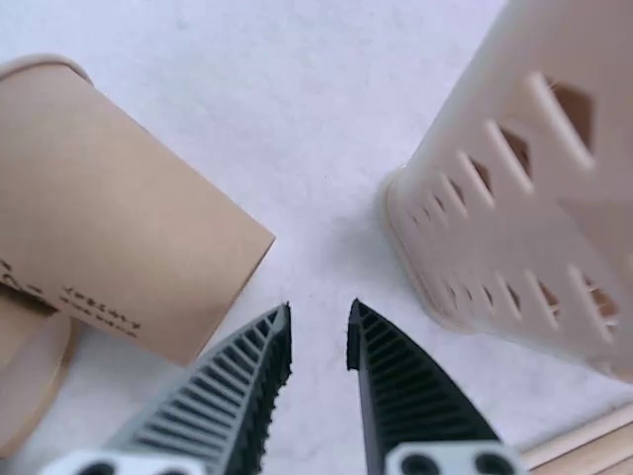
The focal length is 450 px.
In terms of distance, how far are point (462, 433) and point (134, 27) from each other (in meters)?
0.181

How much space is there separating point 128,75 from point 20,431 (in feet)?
0.443

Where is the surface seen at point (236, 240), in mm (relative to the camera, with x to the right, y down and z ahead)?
(-21, 3, 133)

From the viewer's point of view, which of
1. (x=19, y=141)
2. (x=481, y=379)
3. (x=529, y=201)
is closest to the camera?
(x=529, y=201)

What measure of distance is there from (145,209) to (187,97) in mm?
73

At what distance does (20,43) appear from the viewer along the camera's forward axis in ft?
0.586

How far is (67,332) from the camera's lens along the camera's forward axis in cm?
16.5

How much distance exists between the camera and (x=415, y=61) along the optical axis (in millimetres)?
179

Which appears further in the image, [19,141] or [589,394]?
[589,394]

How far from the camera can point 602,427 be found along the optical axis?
16.7 centimetres

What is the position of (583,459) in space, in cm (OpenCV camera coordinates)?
(10.3, 8.4, 16.6)

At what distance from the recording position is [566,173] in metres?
0.069

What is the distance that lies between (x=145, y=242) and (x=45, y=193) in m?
0.027

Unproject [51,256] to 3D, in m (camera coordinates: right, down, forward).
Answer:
(-0.067, 0.007, 0.119)

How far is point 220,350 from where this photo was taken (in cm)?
10.9

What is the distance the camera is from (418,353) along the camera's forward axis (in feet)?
0.350

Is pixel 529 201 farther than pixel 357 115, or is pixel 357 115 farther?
pixel 357 115

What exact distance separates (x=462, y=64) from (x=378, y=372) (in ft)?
0.436

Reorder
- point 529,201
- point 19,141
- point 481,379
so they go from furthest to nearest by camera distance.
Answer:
point 481,379 → point 19,141 → point 529,201

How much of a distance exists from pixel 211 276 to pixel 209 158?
0.068 m

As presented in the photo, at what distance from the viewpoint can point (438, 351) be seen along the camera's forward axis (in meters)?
0.173

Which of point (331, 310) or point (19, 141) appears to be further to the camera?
point (331, 310)

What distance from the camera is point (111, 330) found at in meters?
0.129
